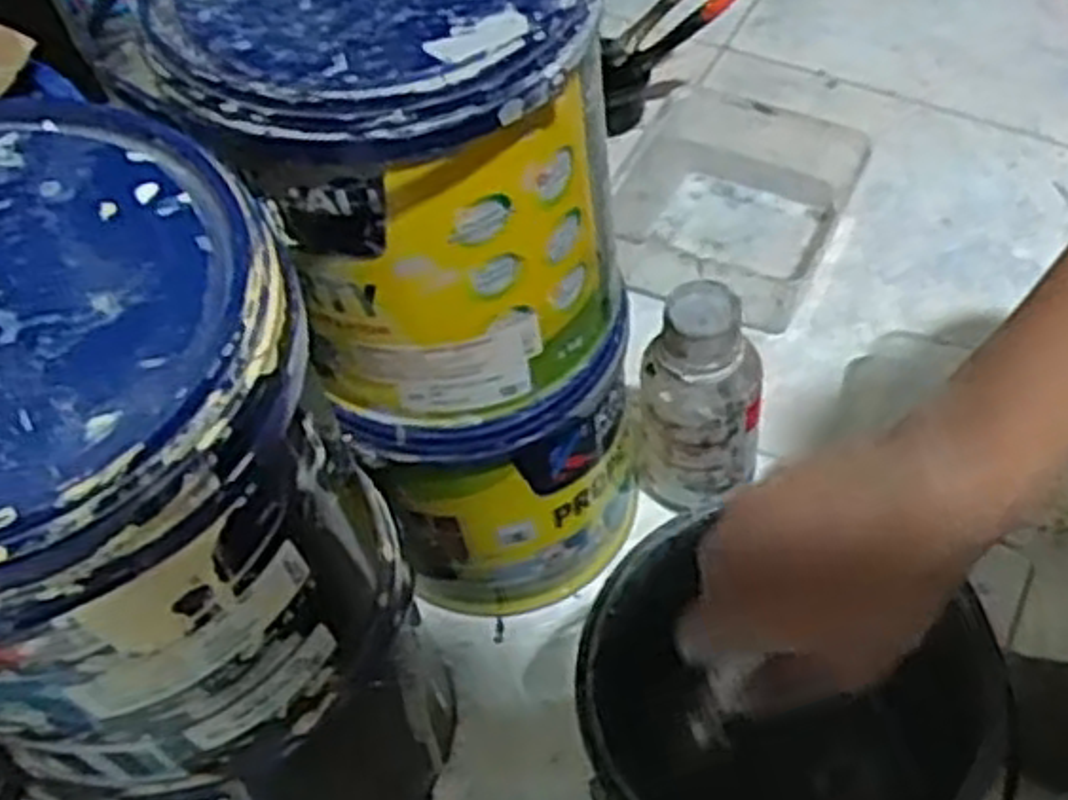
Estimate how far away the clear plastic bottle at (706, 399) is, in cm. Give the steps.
Endpoints: (710, 280), (694, 518)
Real span ≈ 14.8 cm
Span in the image = √((710 − 694)² + (518 − 280)²) = 239 px
Focal length ≈ 1130 px
Depth = focal length × real span ÷ span in the image = 1130 × 14.8 ÷ 239 = 70.0 cm
